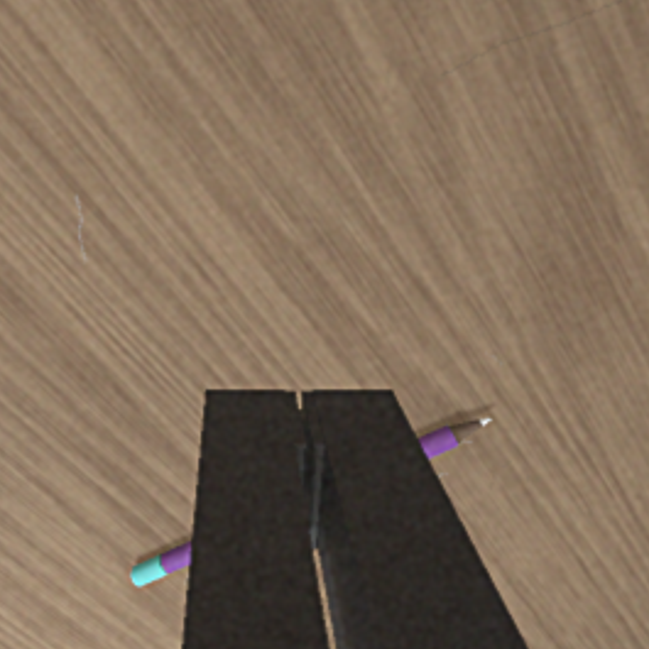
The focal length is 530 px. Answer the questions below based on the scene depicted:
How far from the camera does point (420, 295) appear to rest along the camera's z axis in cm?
17.4

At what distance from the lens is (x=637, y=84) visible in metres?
0.16

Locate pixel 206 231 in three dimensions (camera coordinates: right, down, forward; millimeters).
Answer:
(-36, -28, 151)

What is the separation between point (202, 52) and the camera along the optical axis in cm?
13.1

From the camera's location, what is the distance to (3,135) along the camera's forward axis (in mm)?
129

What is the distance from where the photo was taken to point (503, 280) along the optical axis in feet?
0.58

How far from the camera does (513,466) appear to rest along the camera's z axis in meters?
0.21

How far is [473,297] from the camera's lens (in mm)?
177

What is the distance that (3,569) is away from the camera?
19.3cm

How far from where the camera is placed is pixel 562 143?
16.1cm
